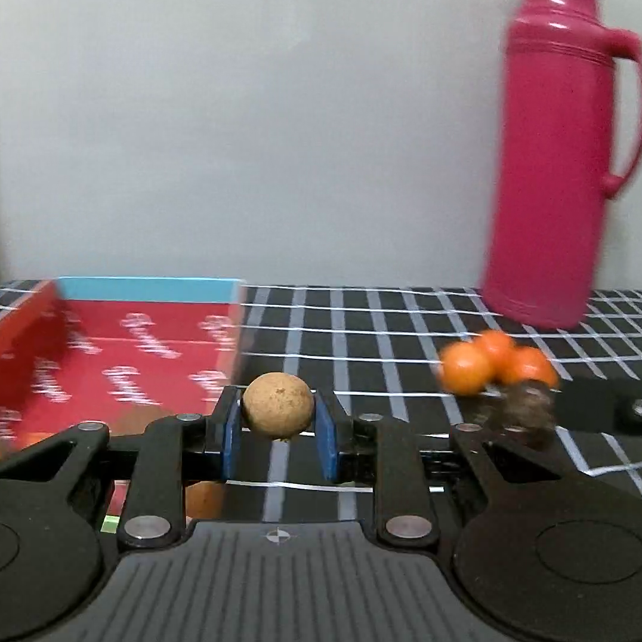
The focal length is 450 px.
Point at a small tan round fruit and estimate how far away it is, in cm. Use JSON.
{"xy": [277, 402], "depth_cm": 13.5}
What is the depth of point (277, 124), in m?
0.472
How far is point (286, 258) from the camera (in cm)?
52.6
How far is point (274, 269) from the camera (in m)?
0.533
